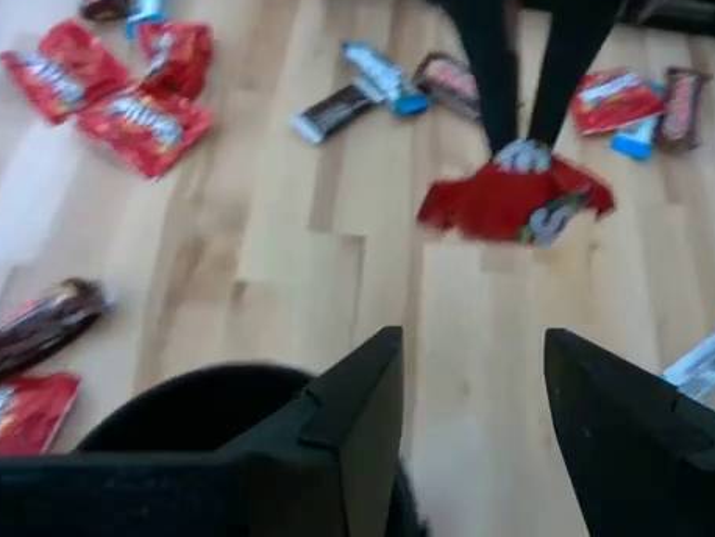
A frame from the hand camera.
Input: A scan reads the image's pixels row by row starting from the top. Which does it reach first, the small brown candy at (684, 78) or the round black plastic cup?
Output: the small brown candy
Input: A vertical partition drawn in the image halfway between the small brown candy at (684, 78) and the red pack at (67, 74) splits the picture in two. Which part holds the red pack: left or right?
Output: left
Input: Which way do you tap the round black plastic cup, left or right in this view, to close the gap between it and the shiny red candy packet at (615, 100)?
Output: right
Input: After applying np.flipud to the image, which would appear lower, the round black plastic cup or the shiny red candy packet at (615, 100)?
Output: the shiny red candy packet
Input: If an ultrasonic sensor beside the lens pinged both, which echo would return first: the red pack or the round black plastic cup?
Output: the round black plastic cup
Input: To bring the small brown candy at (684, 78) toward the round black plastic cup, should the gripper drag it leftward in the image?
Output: yes
